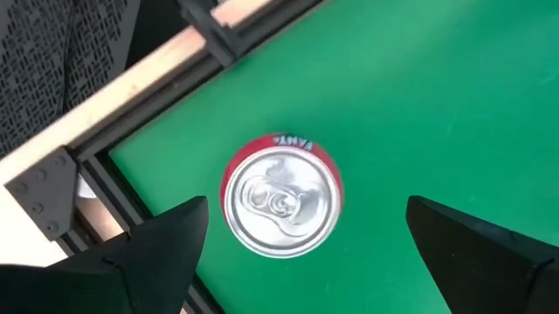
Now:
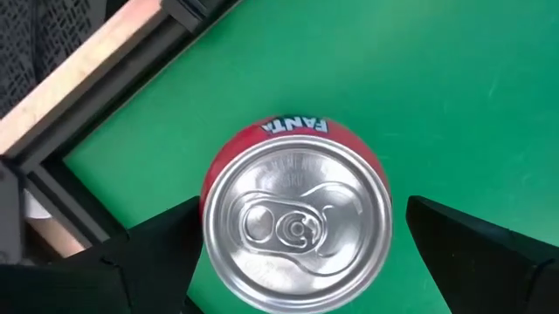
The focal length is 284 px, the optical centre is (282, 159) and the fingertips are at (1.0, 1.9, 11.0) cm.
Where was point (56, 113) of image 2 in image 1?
[112, 118]
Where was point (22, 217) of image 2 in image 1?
[74, 196]
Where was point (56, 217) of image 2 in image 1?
[100, 198]
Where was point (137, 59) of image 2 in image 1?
[181, 82]
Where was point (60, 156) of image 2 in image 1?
[107, 150]
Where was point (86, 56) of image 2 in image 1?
[140, 74]
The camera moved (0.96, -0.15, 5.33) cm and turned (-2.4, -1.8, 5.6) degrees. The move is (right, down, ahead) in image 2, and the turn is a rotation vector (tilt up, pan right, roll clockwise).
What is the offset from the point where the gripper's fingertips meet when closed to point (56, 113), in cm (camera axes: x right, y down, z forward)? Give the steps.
In image 1: (112, 118)
Lens distortion: small
Without the rotation = (112, 118) rotated by (2.4, 1.8, -5.6) degrees = (119, 123)
Shift in x = 119 − 56 = 63 px
Pixels from centre = 119 − 282 = -163 px
Depth = (focal length × move right − pixels from centre × move ahead) ÷ shift = (284 × 0.96 − (-163) × 5.33) ÷ 63 = (272.64 − (-868.79)) ÷ 63 = 1141.43 ÷ 63 = 18.1 cm
Right of the camera ≈ -14.6 cm
Down from the camera ≈ -3.0 cm
From the fingertips = (right, down, depth) − fingertips = (-14.6, -3.0, 18.1) − (1.0, 1.9, 11.0) = (-15.6, -4.9, 7.1) cm
Would closing now pinch that exact spot? no
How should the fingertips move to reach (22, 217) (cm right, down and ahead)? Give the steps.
In image 1: (74, 196)
Lens distortion: small
Without the rotation = (74, 196) rotated by (2.4, 1.8, -5.6) degrees = (92, 202)
Shift in x = 92 − 22 = 70 px
Pixels from centre = 92 − 282 = -190 px
Depth = (focal length × move right − pixels from centre × move ahead) ÷ shift = (284 × 0.96 − (-190) × 5.33) ÷ 70 = (272.64 − (-1012.7)) ÷ 70 = 1285.34 ÷ 70 = 18.4 cm
Right of the camera ≈ -17.1 cm
Down from the camera ≈ 3.8 cm
From the fingertips = (right, down, depth) − fingertips = (-17.1, 3.8, 18.4) − (1.0, 1.9, 11.0) = (-18.1, 1.9, 7.4) cm
Would closing now pinch that exact spot? no
